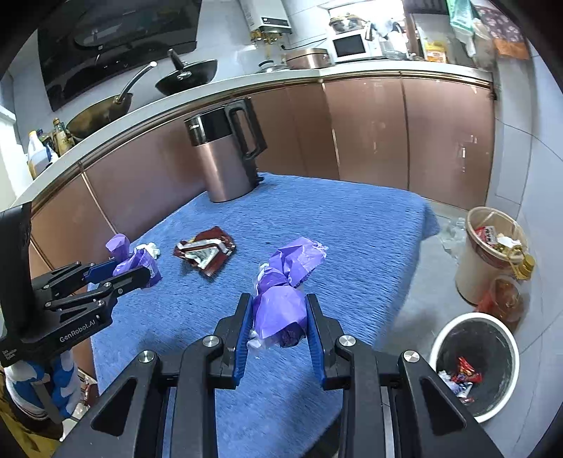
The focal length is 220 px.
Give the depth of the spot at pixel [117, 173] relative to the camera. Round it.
19 inches.
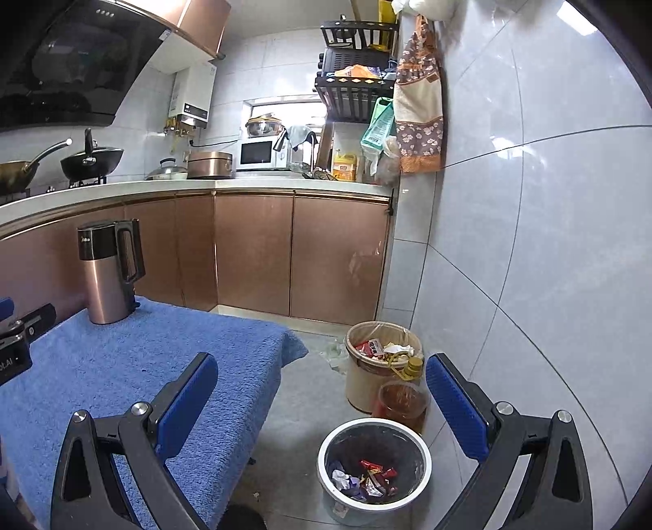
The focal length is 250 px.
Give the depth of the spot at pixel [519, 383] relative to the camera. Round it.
11 inches.
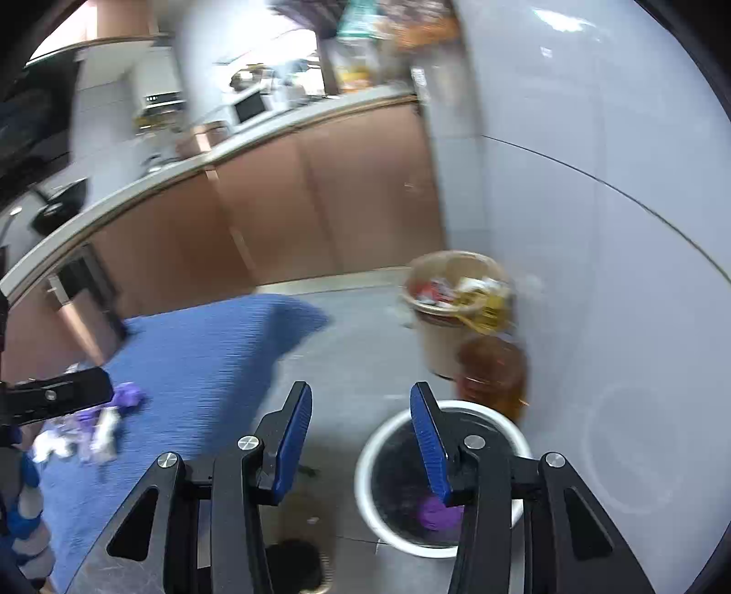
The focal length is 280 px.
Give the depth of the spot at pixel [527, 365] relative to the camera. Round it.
20 inches.
